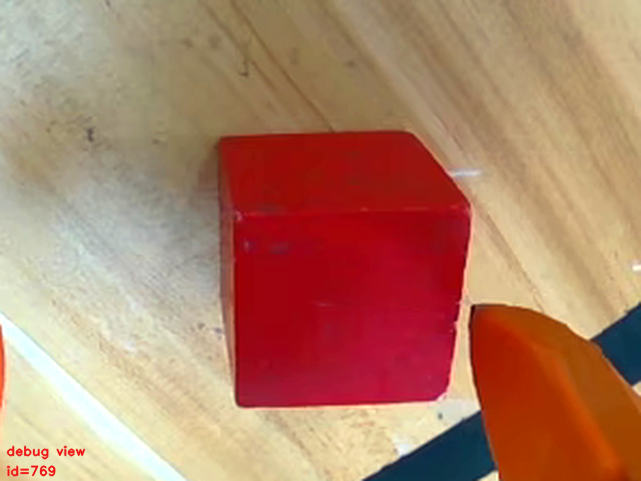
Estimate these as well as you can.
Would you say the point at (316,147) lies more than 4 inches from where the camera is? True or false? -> True.
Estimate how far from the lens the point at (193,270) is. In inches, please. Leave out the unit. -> 7.4
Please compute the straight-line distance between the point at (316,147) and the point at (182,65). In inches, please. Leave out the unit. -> 1.2
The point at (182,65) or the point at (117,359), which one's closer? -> point at (182,65)
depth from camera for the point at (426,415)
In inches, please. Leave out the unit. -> 8.5
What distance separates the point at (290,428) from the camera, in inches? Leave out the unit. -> 8.3
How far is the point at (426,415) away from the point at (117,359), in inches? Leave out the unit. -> 3.1
